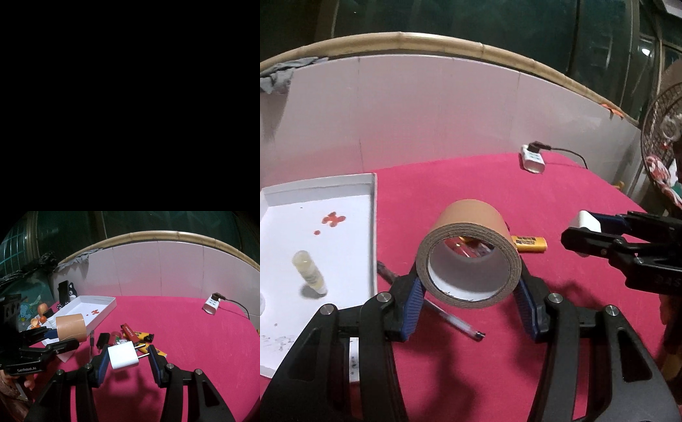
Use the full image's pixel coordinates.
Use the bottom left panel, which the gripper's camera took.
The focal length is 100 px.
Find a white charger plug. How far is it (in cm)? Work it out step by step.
Position in the image: (122, 355)
Endpoints: (125, 342), (132, 367)
Apparent span = √((132 − 125)² + (367 − 342)²) = 26 px
Physical span ≈ 2.8 cm
Distance = focal length × physical span ÷ apparent span = 100 × 2.8 ÷ 26 = 10.8 cm
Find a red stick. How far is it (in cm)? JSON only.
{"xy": [130, 332], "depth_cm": 24.3}
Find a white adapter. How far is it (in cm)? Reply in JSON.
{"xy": [211, 305], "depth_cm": 26.6}
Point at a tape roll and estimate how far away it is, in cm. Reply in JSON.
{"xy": [71, 327], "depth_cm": 13.4}
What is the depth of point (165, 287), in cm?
40.1
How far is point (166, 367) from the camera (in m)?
0.074
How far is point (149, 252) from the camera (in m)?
0.328
